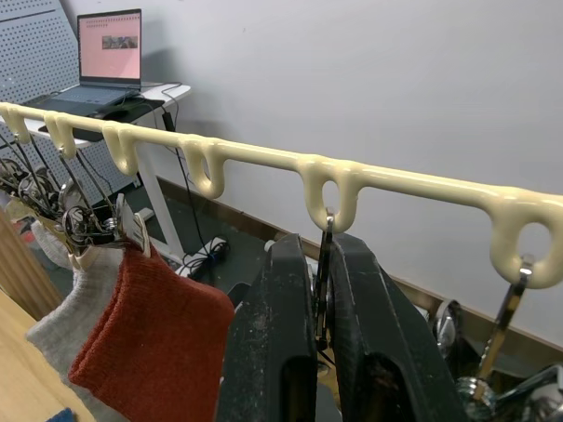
Q: the depth at the point at (505, 200) in metres?
A: 0.072
Q: Would the point at (14, 280) be farther from the viewpoint than the point at (558, 267)? Yes or no?
A: Yes
Q: How far away does the point at (539, 280) sit from the point where this was shot in metres?
A: 0.079
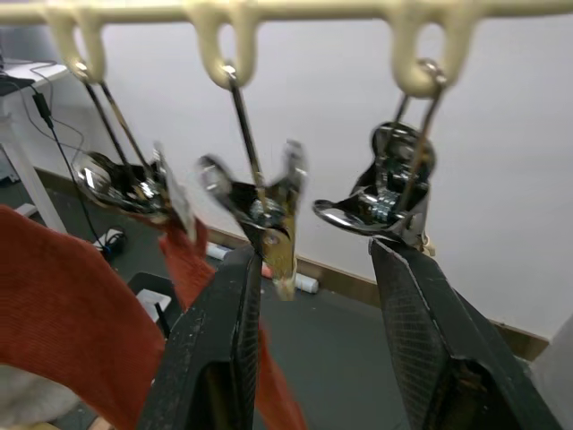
Q: the depth at the point at (397, 236) in metres?
A: 0.100
Q: Would the point at (25, 93) be farther from the viewpoint than the point at (397, 259)? Yes or no?
A: Yes
Q: How far away does the point at (177, 349) sit from the point where this was shot in metres?
A: 0.064
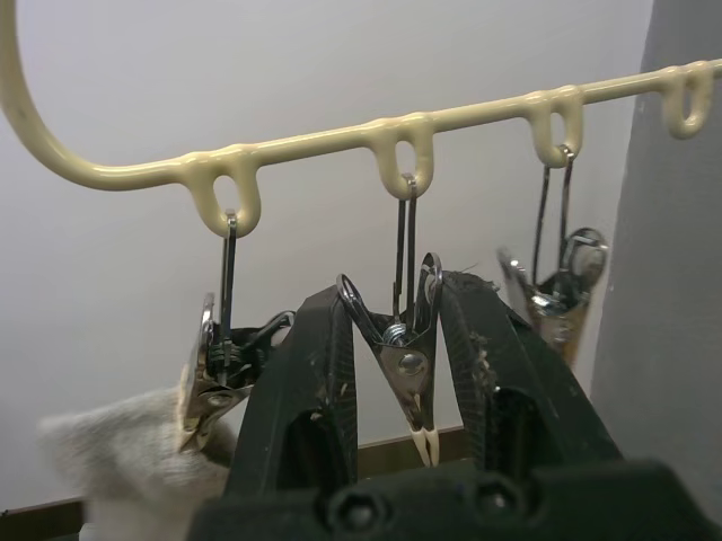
Q: the depth at the point at (225, 216) in metres?
A: 0.127
Q: Would the point at (225, 230) be farther from the viewpoint than the point at (474, 338)? Yes or no?
A: Yes
Q: How far away does the point at (244, 158) sit from the point where this was shot in metres?
A: 0.118
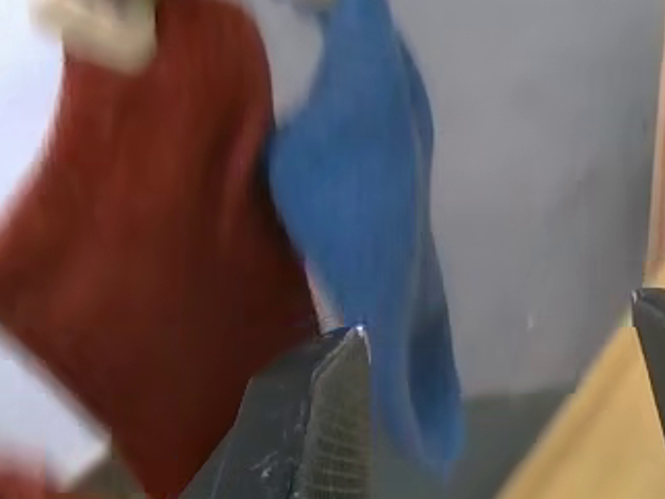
Q: the depth at the point at (204, 487) in metres?
A: 0.075
Q: How far away does the point at (570, 415) sit from the point where this was shot in metres?
A: 0.316
